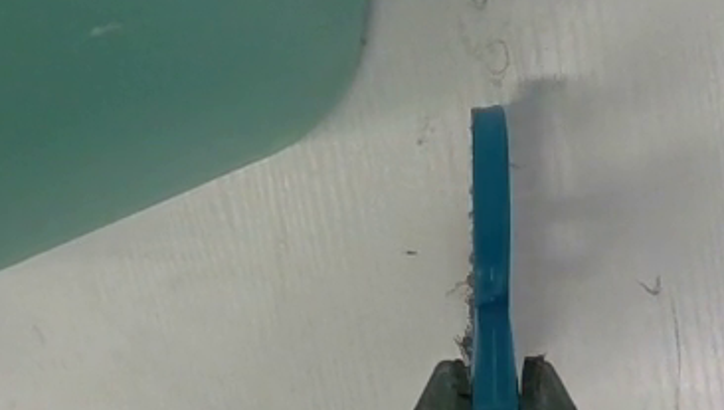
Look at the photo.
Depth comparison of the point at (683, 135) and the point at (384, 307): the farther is the point at (384, 307).
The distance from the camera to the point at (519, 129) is 273 mm.
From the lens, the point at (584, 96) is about 264 mm away.
